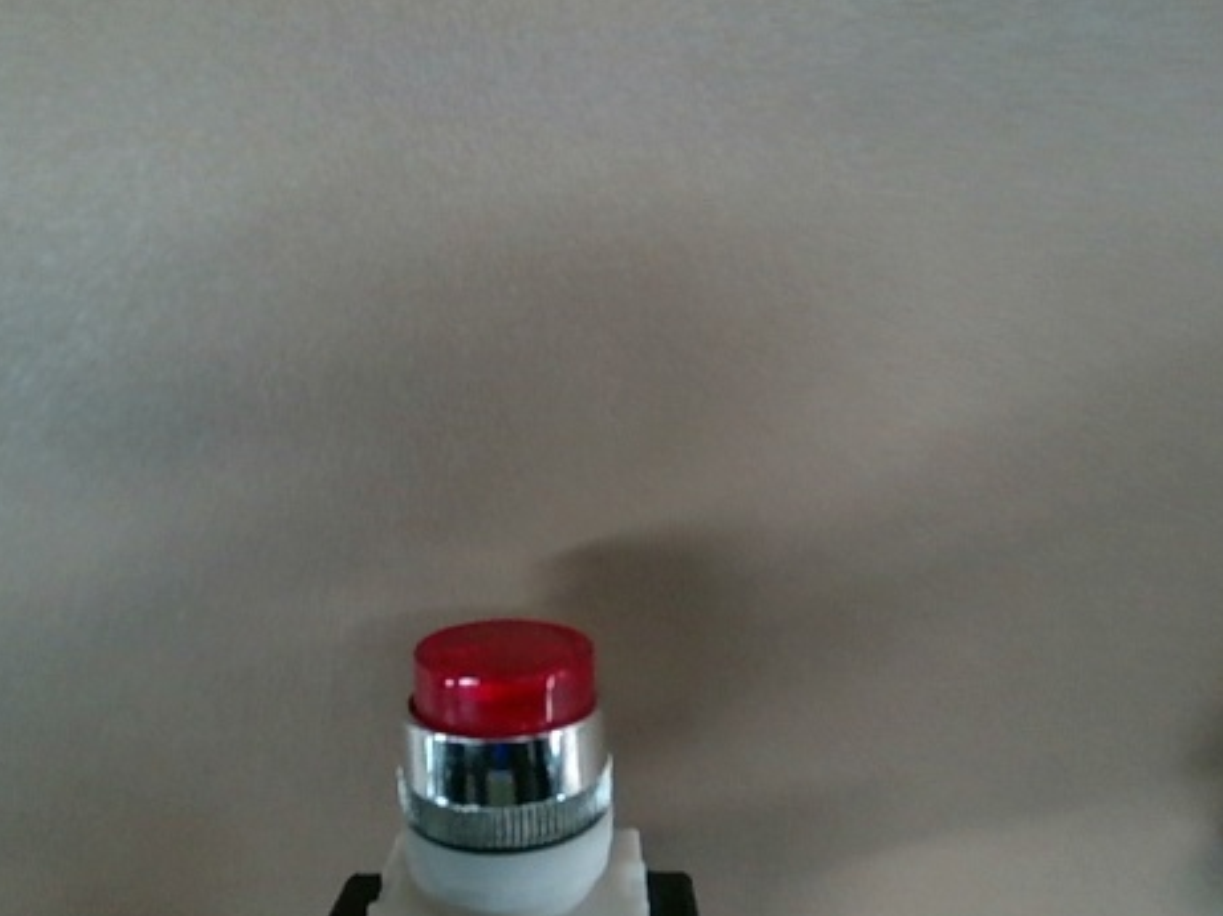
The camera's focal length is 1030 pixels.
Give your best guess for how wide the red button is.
Roughly 2.3 centimeters.
